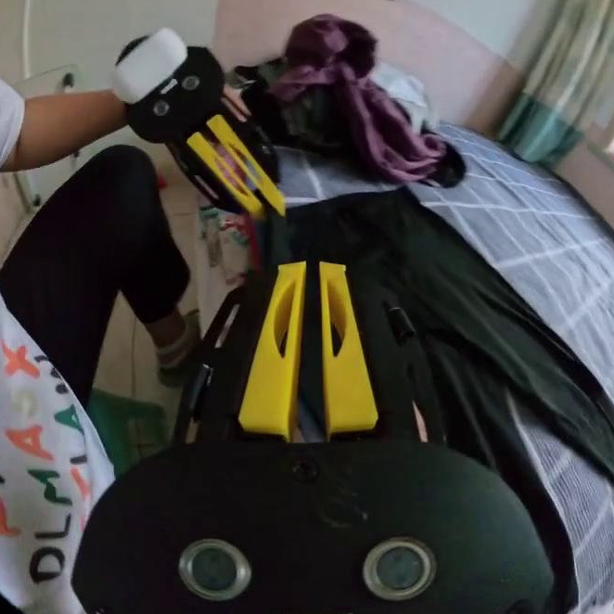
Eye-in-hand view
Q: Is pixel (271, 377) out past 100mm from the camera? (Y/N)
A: N
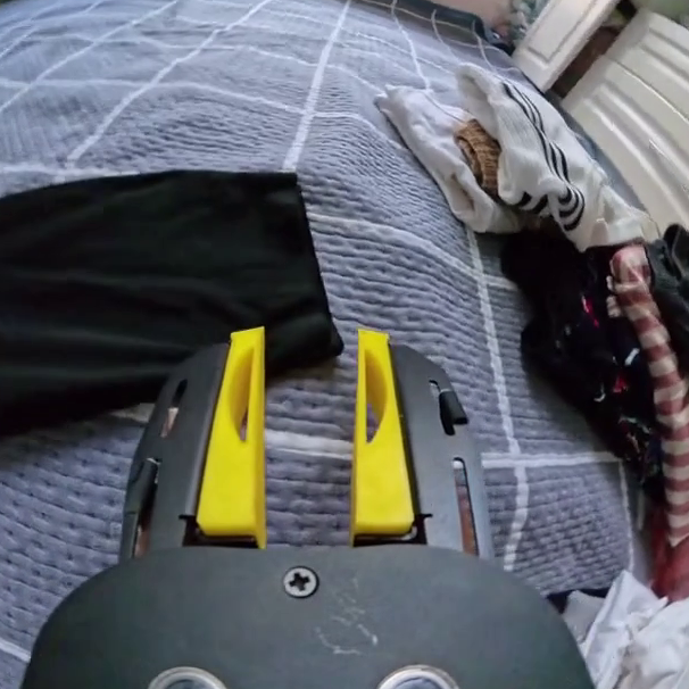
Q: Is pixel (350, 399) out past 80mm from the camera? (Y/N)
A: Y
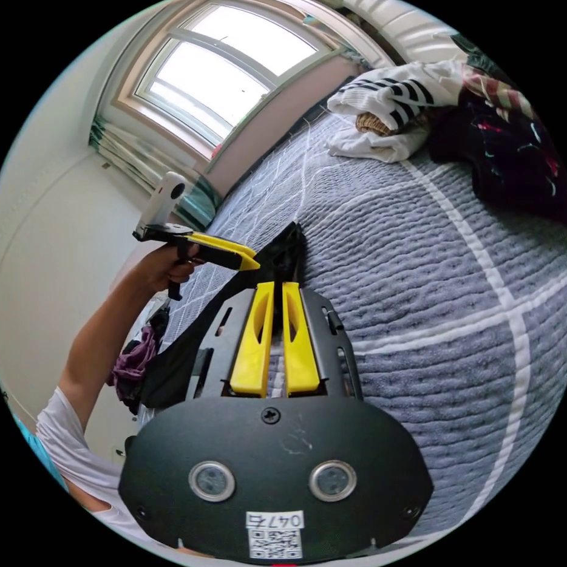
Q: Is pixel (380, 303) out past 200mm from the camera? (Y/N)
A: N
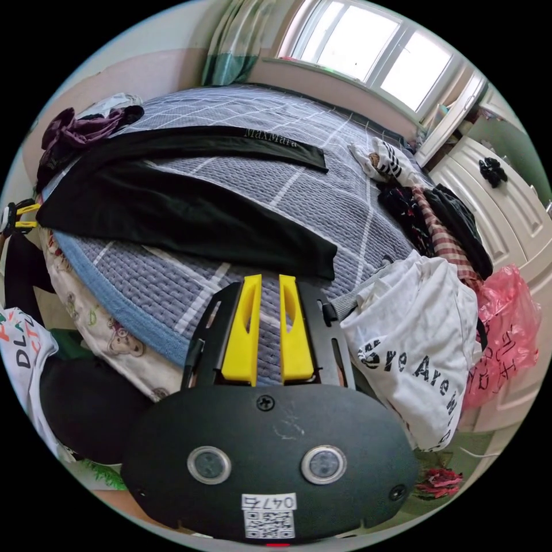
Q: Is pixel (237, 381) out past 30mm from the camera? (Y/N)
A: Y
